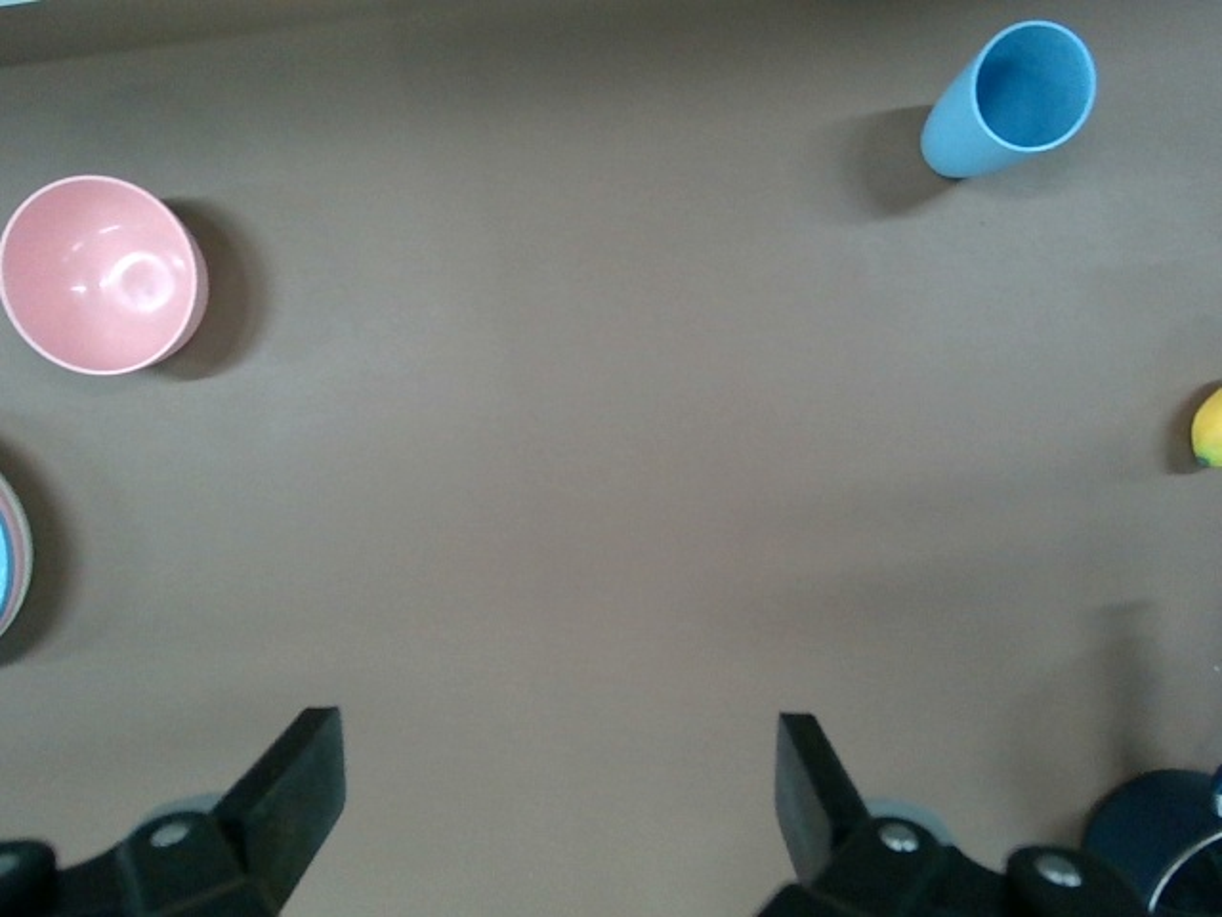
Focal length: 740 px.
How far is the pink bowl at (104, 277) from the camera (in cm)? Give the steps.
True size ≈ 13.5 cm
Edges: (103, 176), (103, 373)
Size in pixels = 373 − 176 = 197 px
Distance from the camera = focal length × true size ÷ size in pixels = 740 × 13.5 ÷ 197 = 50.7 cm
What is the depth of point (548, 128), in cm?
54.8
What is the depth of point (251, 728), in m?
0.592
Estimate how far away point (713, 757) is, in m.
0.598
